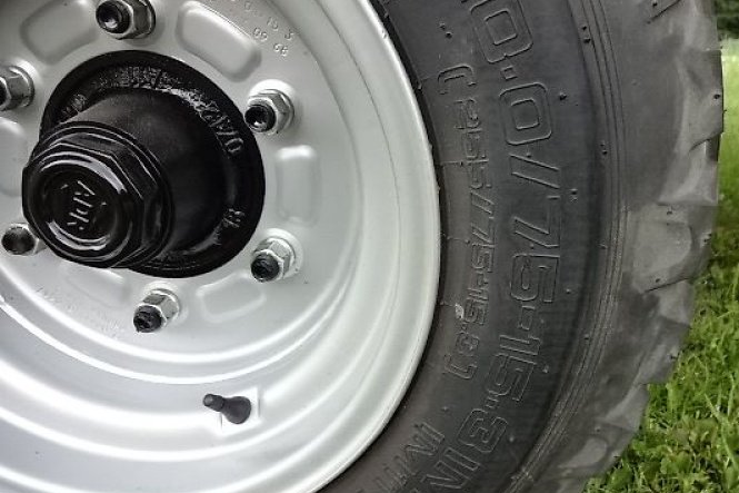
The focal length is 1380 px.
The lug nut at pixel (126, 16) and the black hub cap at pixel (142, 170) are 106 mm apart.
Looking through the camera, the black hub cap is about 876 mm away.
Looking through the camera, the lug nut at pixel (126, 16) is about 899 mm away.
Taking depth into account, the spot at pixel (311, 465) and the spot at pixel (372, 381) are 77 mm apart.
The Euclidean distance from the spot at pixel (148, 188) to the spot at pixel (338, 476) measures 227 mm.
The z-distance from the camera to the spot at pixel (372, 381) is 897 mm.
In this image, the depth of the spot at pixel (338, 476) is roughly 918 mm.
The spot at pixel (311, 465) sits 922 mm from the camera.
